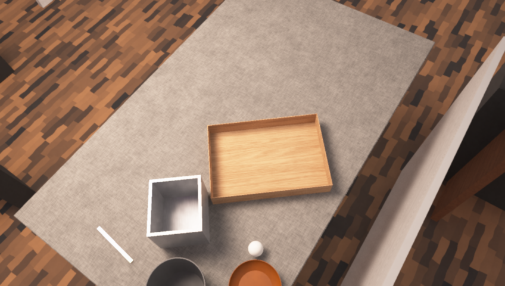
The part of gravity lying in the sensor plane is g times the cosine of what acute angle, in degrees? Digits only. 62
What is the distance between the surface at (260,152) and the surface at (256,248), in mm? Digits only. 297
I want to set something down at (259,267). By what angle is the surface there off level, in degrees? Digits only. 39
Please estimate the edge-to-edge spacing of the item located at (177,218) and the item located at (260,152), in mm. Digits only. 13
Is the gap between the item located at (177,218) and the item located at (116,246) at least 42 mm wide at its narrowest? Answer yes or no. Yes.
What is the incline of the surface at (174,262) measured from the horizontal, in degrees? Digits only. 85
